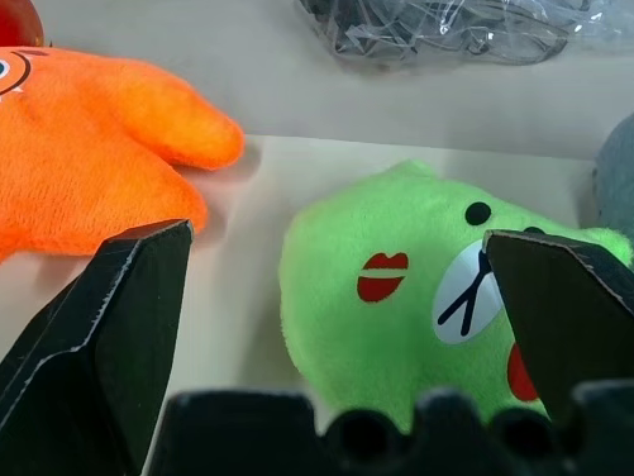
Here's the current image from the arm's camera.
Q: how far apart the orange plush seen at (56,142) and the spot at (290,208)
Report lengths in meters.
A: 0.082 metres
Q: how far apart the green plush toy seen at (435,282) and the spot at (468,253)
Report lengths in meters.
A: 0.011 metres
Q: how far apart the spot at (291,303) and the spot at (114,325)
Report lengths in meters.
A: 0.073 metres
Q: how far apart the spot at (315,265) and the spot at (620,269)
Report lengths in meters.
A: 0.075 metres
